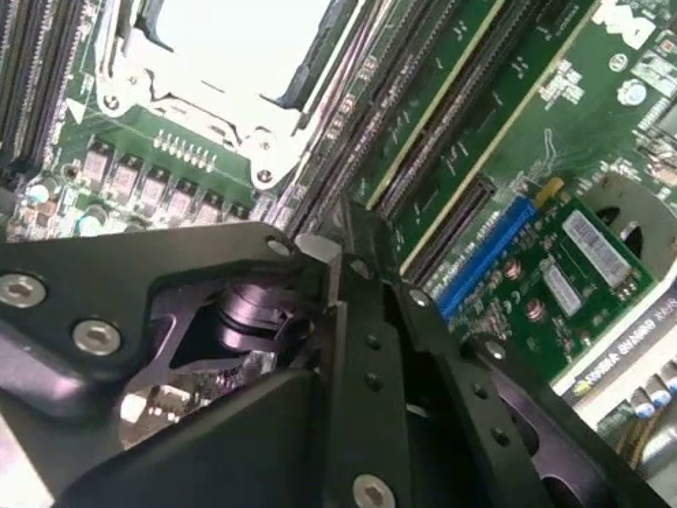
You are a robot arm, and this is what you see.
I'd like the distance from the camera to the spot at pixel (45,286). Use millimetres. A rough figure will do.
75
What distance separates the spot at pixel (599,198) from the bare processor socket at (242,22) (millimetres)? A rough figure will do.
120
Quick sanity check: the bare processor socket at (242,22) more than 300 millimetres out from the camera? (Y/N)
N
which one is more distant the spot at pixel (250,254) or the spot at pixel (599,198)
spot at pixel (599,198)
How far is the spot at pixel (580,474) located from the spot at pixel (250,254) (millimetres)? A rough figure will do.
76
